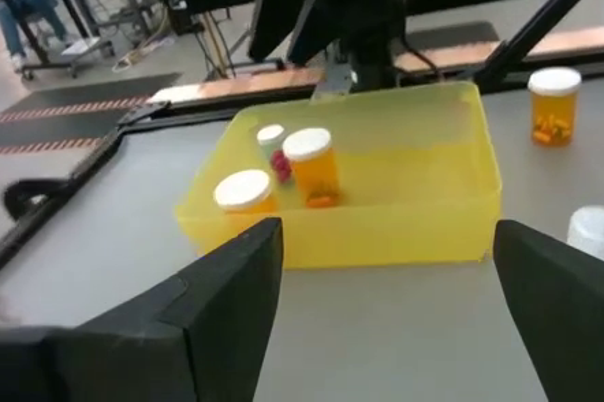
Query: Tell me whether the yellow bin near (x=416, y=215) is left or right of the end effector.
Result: Right
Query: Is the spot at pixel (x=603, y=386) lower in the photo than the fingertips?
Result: Yes
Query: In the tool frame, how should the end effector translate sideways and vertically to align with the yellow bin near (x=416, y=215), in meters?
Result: Right by 0.034 m; down by 0.085 m
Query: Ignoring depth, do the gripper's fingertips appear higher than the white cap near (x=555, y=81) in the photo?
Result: No
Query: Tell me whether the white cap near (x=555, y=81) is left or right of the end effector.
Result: Right
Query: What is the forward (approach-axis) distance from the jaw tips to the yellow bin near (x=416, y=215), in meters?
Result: 0.179 m
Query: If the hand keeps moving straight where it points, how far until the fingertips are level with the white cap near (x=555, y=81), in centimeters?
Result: 31.8 cm
